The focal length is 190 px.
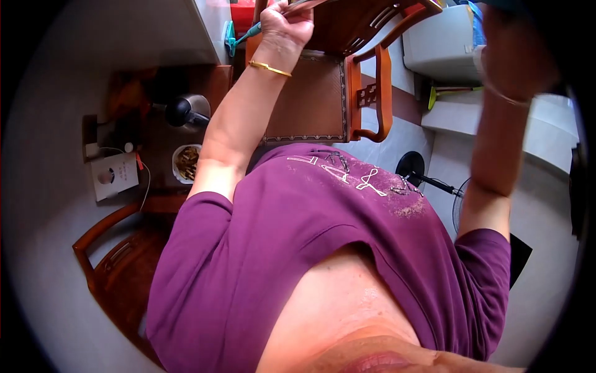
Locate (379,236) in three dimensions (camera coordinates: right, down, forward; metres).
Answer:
(0.080, 0.040, 0.158)

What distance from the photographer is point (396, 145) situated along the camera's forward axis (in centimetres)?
140.2

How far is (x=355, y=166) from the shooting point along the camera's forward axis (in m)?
0.26

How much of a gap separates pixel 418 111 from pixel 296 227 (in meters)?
1.77

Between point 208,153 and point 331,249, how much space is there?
215 mm

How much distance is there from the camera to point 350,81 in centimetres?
85.4

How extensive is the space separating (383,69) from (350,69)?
0.23 m

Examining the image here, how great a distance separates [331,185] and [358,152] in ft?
4.16

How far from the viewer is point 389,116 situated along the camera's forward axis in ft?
2.34

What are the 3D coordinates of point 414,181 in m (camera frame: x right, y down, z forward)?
(1.134, -0.095, 1.488)

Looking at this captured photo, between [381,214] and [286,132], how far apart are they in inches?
31.33

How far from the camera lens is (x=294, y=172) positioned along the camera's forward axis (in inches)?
7.92

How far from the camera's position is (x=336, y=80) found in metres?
0.84

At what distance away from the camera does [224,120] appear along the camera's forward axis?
24.8 cm

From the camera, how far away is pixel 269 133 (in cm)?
89.0

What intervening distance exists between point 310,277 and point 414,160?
1.71m

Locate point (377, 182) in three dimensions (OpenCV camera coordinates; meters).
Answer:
(0.108, -0.012, 0.223)

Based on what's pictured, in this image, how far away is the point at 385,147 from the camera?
1.39 m
